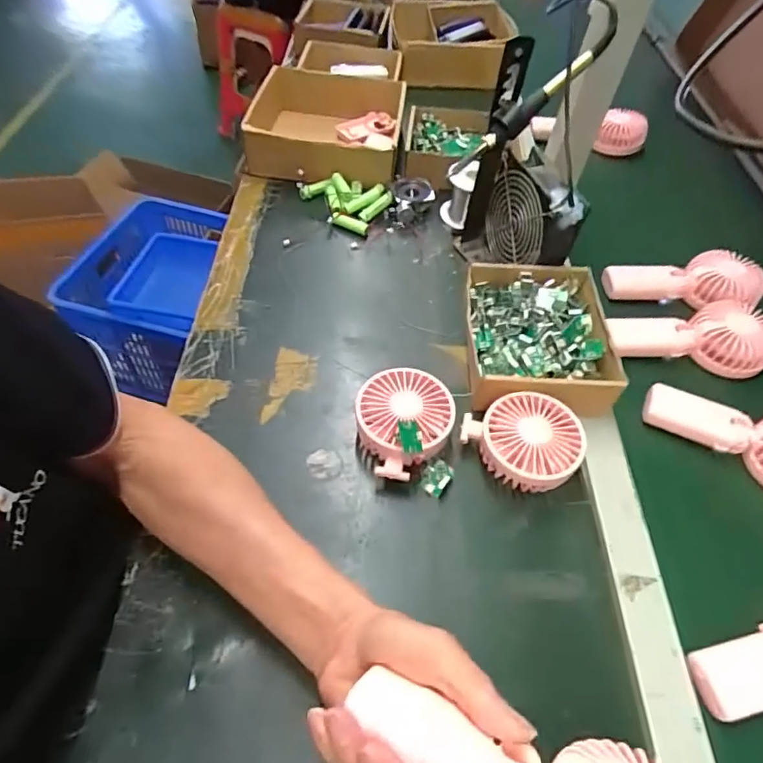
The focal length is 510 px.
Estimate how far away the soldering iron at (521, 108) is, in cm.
52.3
